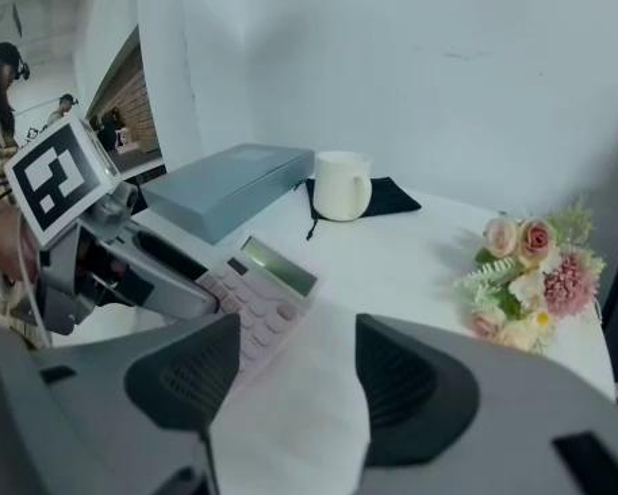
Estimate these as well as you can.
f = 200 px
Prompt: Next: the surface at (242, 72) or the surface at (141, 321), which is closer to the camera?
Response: The surface at (141, 321)

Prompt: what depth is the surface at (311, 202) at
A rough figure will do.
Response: 37 centimeters

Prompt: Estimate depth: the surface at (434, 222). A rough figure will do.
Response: 32 centimeters

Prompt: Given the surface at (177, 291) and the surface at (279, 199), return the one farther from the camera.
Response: The surface at (279, 199)

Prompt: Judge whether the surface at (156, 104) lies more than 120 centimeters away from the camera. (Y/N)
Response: N

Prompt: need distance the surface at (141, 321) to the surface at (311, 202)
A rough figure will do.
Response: 32 centimeters

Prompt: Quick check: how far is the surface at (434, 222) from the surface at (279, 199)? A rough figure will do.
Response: 29 centimeters

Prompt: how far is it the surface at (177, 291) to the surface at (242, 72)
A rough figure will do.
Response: 66 centimeters

